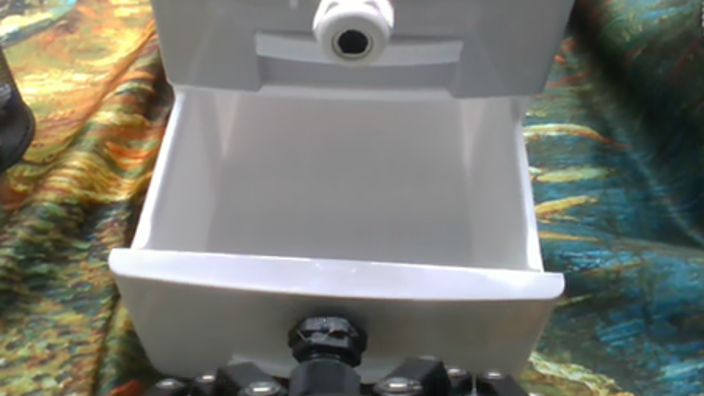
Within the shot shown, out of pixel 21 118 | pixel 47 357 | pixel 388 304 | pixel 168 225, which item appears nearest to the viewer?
pixel 388 304

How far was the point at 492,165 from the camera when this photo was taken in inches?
13.78

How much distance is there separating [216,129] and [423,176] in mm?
117

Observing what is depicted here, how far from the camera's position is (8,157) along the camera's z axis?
1.322 ft

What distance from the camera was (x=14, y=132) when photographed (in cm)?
41.0

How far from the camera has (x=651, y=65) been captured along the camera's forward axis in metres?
0.41

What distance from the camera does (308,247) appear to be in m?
0.37

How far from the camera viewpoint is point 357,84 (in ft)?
0.99

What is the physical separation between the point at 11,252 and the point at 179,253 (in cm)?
13.5

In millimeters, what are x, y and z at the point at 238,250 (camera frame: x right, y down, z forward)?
(-59, 27, 368)

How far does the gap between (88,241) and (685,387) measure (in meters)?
0.30

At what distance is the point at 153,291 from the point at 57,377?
0.326ft

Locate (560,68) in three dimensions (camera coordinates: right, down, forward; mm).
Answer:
(139, -86, 473)

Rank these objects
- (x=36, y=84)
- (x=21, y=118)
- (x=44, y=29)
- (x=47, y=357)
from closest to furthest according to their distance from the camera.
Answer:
1. (x=47, y=357)
2. (x=21, y=118)
3. (x=36, y=84)
4. (x=44, y=29)

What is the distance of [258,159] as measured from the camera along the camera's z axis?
0.40 metres

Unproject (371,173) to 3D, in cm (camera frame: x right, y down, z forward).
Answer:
(1.1, -1.4, 40.0)

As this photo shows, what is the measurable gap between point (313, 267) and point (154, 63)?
236 mm

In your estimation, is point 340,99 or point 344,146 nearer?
point 340,99

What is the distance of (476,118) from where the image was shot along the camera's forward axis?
15.18 inches

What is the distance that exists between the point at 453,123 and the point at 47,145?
23.9 centimetres

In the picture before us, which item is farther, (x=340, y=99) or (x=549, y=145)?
(x=549, y=145)

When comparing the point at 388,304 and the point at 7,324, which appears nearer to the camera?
the point at 388,304

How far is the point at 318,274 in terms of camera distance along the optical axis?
257 mm
